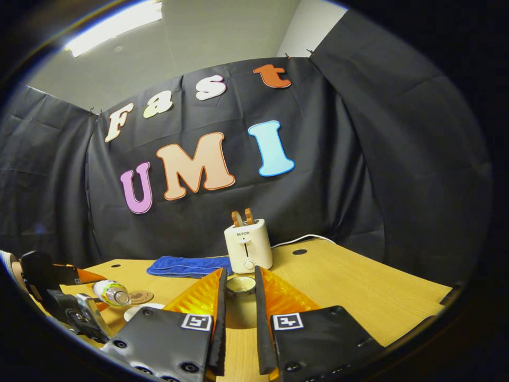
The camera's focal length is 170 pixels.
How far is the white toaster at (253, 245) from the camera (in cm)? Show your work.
Physical size ≈ 13.1 cm
Edges: (228, 251), (269, 242)
Size in the image = √((269 − 228)² + (251 − 242)²) = 42 px
Depth = focal length × physical size ÷ size in the image = 170 × 13.1 ÷ 42 = 53.0 cm
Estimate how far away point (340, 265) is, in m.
0.385
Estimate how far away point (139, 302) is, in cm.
30.5
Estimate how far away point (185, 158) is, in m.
0.874
